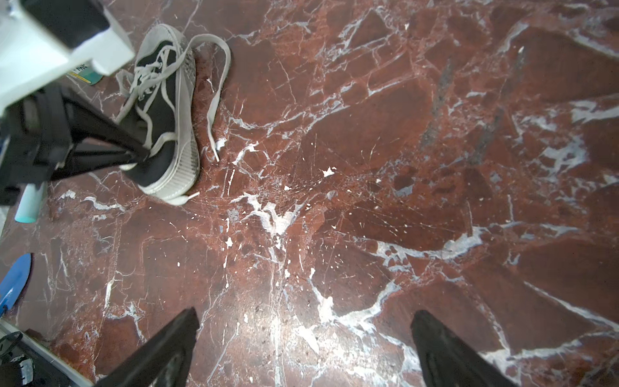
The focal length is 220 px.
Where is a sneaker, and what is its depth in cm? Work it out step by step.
Location: (162, 79)
Edges: (158, 197), (177, 30)
Size in the image = sqrt((177 - 158)^2 + (197 - 30)^2) = 168 px
Physical size: about 22.9 cm
Distance from the camera = focal length * physical size / size in the image = 220 * 22.9 / 168 = 30.0 cm
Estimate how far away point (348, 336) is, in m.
0.204
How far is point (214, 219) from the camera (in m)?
0.279
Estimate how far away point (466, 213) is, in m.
0.187
